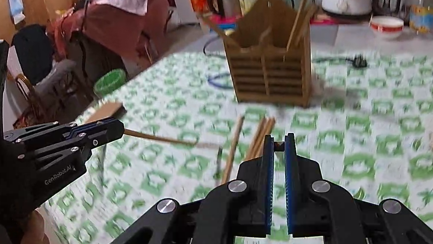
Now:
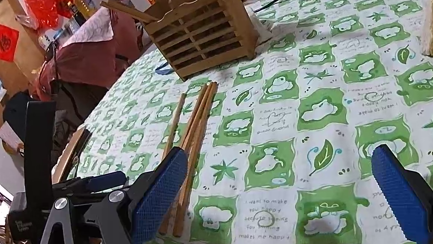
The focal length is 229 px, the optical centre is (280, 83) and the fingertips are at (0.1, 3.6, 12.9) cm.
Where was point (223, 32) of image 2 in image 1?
[292, 82]
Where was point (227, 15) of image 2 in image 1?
[303, 71]
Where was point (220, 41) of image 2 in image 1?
[287, 86]
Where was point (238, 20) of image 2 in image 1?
[307, 76]
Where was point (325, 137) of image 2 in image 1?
[360, 185]
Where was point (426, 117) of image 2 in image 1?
[420, 189]
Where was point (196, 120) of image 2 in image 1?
[257, 145]
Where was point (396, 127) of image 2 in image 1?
[402, 190]
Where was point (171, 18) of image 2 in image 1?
[255, 53]
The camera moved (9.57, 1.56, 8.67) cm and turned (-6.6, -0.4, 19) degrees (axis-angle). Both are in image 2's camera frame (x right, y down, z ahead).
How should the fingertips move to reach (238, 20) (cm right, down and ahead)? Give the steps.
In image 1: (307, 76)
Lens distortion: small
Corrected for the turn = (307, 76) rotated by (6.6, 0.4, -19) degrees = (301, 41)
Shift in x = 301 - 238 = 63 px
Pixels from centre = 301 - 280 = 21 px
Depth = (focal length * move right - pixels from centre * move ahead) / shift = (229 * 9.57 - 21 * 8.67) / 63 = (2191.53 - 182.07) / 63 = 2009.46 / 63 = 31.9 cm
Right of the camera: about -6.0 cm
Down from the camera: about -9.1 cm
From the fingertips = (right, down, depth) - fingertips = (-6.0, -9.1, 31.9) - (0.1, 3.6, 12.9) = (-6.1, -12.7, 19.0) cm
Between the fingers? no
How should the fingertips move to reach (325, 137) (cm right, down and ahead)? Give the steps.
In image 1: (360, 185)
Lens distortion: too large to triangulate
Estimated depth: about 17.4 cm
Right of the camera = (x - centre x) * depth / focal length = (325 - 280) * 17.4 / 229 = 3.4 cm
Down from the camera = (y - centre y) * depth / focal length = (137 - 83) * 17.4 / 229 = 4.1 cm
From the fingertips = (right, down, depth) - fingertips = (3.4, 4.1, 17.4) - (0.1, 3.6, 12.9) = (3.3, 0.5, 4.5) cm
Between the fingers? no
